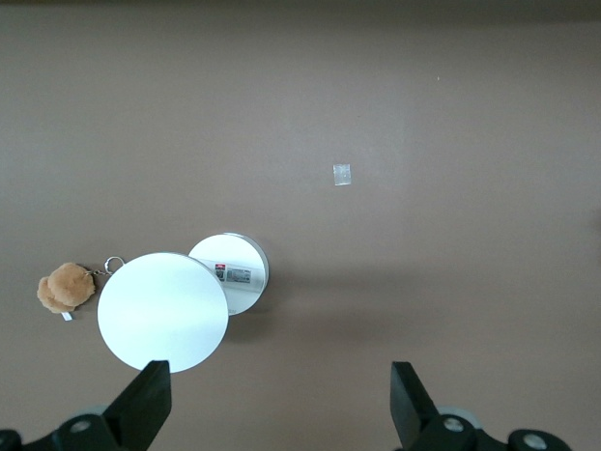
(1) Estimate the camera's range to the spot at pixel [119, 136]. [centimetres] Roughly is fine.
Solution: 56 centimetres
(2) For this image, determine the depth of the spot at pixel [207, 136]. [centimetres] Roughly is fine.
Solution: 55 centimetres
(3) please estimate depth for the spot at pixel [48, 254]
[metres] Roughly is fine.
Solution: 0.58 metres
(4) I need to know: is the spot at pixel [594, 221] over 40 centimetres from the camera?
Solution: yes
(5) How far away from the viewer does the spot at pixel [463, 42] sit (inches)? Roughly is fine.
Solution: 21 inches
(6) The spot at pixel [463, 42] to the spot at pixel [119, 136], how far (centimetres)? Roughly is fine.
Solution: 52 centimetres
